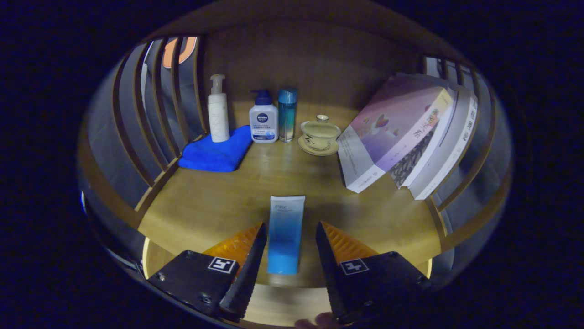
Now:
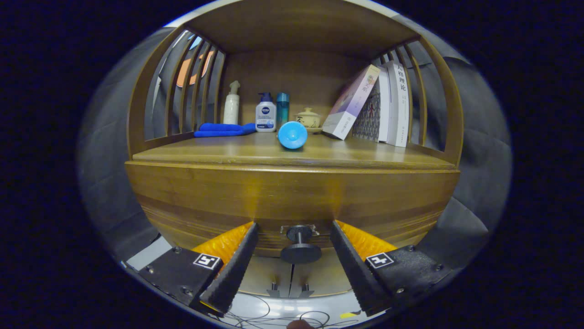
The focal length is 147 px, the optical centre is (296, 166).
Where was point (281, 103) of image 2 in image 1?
[285, 104]
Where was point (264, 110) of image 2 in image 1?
[261, 118]
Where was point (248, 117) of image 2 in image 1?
[242, 118]
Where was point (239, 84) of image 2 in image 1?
[223, 76]
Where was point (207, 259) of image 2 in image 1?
on the gripper
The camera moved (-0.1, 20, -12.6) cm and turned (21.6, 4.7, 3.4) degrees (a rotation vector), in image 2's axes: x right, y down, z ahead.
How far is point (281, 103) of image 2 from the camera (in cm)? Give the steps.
Match in image 1: (285, 104)
Lens distortion: too large to triangulate
Depth ~ 42.5 cm
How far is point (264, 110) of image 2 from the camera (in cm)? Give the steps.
Match in image 1: (261, 118)
Lens distortion: too large to triangulate
Depth ~ 41.9 cm
